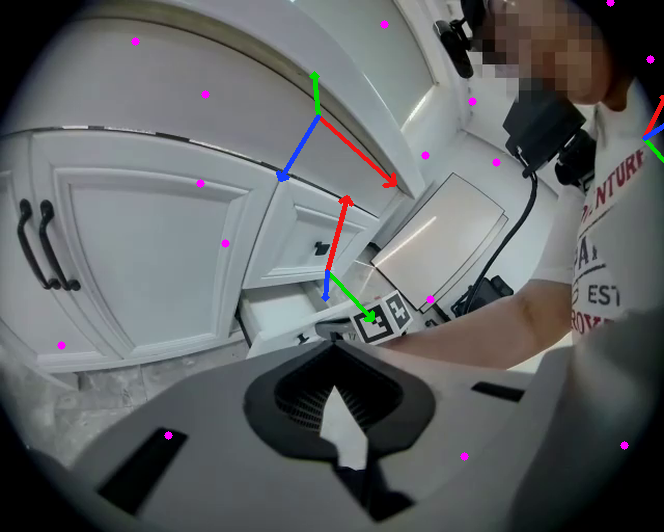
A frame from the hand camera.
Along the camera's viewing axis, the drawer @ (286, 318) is 0.452 m out.
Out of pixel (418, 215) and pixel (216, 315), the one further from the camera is pixel (418, 215).
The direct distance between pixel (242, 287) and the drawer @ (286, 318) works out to 0.213 m.
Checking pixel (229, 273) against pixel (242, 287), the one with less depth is pixel (229, 273).
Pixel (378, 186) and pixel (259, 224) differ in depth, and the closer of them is pixel (259, 224).
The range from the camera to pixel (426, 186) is 2.285 m.
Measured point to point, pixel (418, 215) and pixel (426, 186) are 0.814 m apart.
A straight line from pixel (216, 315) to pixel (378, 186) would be 0.451 m long.
